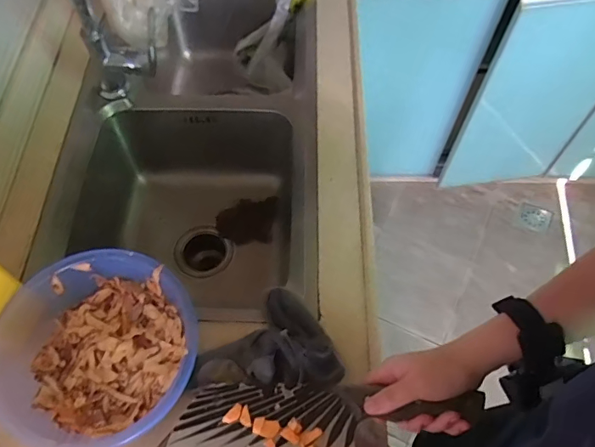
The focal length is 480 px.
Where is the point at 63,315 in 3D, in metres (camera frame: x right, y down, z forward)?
(-0.292, 0.115, 0.575)

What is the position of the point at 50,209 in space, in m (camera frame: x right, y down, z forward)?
(-0.361, -0.020, 0.686)

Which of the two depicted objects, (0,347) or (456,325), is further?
(456,325)

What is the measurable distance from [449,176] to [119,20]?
1166 millimetres

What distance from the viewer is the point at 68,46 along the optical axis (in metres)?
0.839

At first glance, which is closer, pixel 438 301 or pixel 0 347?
pixel 0 347

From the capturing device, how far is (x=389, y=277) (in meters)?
1.556

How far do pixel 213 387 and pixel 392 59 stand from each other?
114.7cm

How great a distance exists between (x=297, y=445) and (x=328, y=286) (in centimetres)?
24.0

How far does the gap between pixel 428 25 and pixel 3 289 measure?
1.135 meters

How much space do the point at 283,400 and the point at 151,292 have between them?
0.227 meters

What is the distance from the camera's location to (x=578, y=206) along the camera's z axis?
1726mm

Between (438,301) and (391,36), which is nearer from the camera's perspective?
(391,36)

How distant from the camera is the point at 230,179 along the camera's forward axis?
0.965 meters

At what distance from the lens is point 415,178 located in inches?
66.99

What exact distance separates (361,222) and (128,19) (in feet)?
1.611

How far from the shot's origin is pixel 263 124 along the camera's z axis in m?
0.854

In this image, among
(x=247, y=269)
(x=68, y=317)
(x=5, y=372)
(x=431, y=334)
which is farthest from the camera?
(x=431, y=334)

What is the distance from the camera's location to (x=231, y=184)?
97.5 cm

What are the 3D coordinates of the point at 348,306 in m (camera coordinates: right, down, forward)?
(0.065, 0.108, 0.616)

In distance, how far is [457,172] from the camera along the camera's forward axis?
1625mm

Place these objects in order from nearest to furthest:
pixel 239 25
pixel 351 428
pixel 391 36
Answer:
pixel 351 428 < pixel 239 25 < pixel 391 36

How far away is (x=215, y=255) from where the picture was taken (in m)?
0.950
